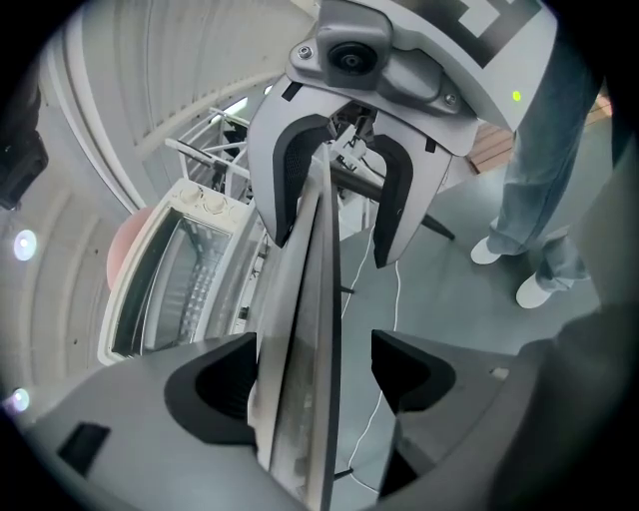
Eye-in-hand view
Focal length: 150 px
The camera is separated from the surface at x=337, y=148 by 1459 millimeters.
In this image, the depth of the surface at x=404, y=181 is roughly 93 millimeters.
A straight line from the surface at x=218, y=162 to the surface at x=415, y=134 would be 1272 millimeters long.
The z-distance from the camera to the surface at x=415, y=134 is 70 millimeters.
